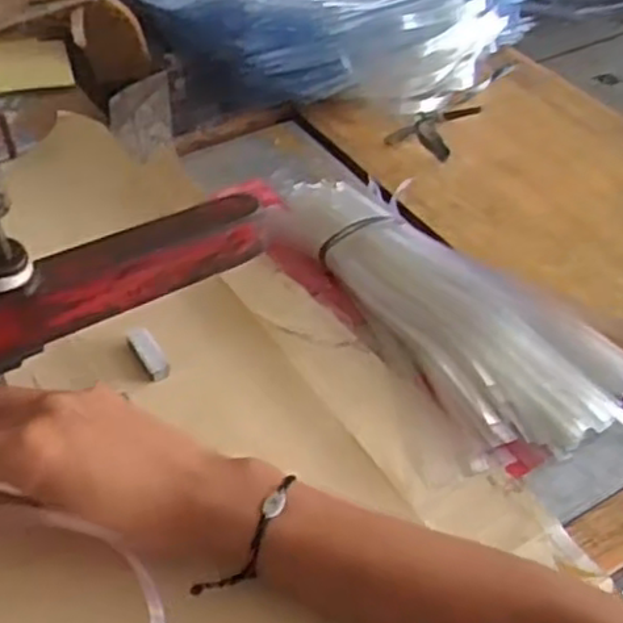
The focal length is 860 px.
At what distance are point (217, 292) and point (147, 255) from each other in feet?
0.32

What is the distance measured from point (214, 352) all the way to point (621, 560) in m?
0.25

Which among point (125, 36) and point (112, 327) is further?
point (125, 36)

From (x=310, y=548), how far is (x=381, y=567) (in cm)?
3.2

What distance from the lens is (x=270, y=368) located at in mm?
489

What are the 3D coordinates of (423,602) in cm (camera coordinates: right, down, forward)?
(4.7, 12.2, 35.0)

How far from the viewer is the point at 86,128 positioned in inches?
24.84

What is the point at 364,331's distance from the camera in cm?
51.0

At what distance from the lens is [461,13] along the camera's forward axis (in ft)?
2.22

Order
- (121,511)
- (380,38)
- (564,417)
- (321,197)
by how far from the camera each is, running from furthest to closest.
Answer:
(380,38)
(321,197)
(564,417)
(121,511)

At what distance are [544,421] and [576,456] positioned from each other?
0.03 metres

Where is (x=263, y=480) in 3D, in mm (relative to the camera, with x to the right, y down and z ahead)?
(-21, 76, 383)

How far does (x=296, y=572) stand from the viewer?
0.36m

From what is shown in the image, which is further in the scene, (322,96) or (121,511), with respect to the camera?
(322,96)

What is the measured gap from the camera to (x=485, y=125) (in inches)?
26.95

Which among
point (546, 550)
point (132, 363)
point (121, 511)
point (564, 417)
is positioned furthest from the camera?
point (132, 363)

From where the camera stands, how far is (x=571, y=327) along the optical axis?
0.50 meters

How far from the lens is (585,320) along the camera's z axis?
1.699 feet

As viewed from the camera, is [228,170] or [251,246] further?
[228,170]

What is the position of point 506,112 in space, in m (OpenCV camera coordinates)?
(0.157, -0.160, 0.693)

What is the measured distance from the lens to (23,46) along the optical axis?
76.5 centimetres

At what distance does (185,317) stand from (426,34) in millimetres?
308

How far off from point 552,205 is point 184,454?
13.44 inches
